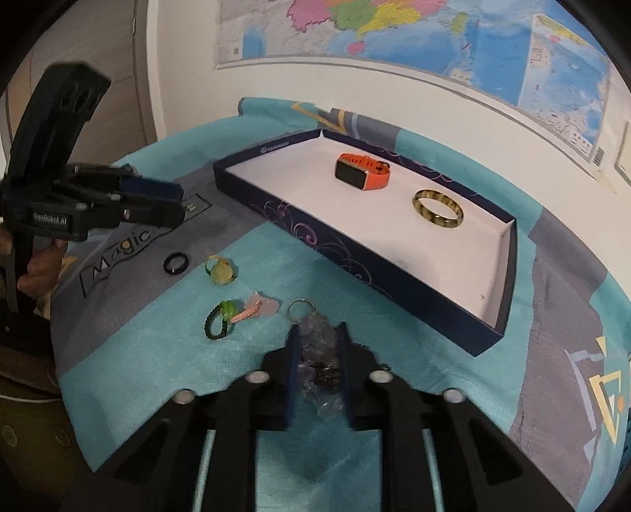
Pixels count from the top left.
Which is nearer to us in this shot, the orange watch at (x=363, y=171) or the dark blue tray at (x=355, y=252)?
(A) the orange watch
(B) the dark blue tray
=> B
what is distance of pixel (x=243, y=353) to the camera
(A) 13.1 centimeters
(B) 6.6 centimeters
=> A
Need to know if pixel (x=358, y=287) is further from the camera than the grey beaded keychain at (x=319, y=354).
(A) Yes
(B) No
=> A
Pixel (x=406, y=165) and the orange watch at (x=363, y=171): distance?
(A) 7.9 centimeters
(B) 4.4 centimeters
=> A
Looking at this photo, is pixel (x=254, y=103) or pixel (x=178, y=161) farther from where the picture was taken?
(A) pixel (x=254, y=103)
(B) pixel (x=178, y=161)
=> A
